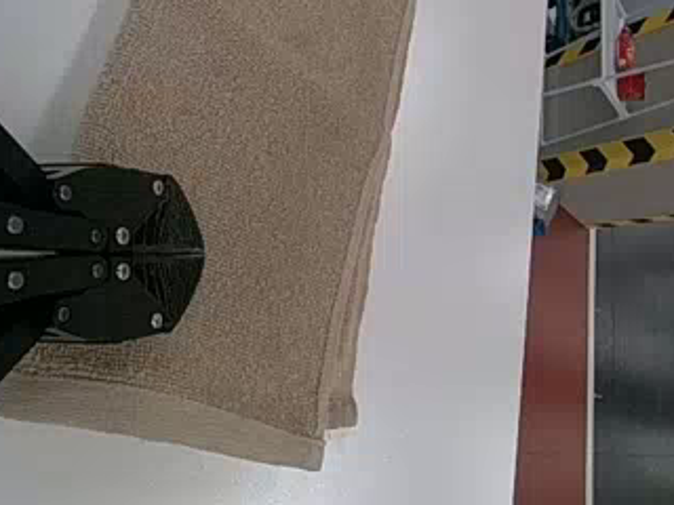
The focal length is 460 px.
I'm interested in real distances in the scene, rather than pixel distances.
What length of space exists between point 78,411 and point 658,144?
232.0cm

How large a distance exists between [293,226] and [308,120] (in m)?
0.063

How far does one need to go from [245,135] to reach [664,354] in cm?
480.1

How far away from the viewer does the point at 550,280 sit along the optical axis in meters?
2.388

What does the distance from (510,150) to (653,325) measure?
4.208 metres

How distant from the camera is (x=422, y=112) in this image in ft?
1.141

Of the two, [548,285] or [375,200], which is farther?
[548,285]

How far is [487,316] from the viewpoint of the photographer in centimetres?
37.8

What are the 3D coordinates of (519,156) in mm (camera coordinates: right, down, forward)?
(182, -96, 448)

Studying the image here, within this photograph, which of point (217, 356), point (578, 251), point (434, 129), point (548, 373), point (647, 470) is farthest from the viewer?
point (647, 470)

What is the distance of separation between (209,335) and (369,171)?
0.466ft

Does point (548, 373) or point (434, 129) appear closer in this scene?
point (434, 129)

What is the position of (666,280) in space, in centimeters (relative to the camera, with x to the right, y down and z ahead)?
(313.8, 27.0, 418.9)

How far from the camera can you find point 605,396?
2809 millimetres

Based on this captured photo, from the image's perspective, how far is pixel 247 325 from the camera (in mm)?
226

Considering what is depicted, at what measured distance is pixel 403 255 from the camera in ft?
1.029

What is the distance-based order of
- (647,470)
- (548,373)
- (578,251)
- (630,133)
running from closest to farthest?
1. (630,133)
2. (548,373)
3. (578,251)
4. (647,470)

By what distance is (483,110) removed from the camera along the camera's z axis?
1.350ft

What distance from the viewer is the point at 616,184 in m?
2.212

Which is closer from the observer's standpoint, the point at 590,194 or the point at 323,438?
the point at 323,438

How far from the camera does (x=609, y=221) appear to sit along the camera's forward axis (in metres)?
2.644

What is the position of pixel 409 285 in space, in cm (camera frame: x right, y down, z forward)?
(5.0, 2.2, 31.5)

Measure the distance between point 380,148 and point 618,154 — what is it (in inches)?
84.75
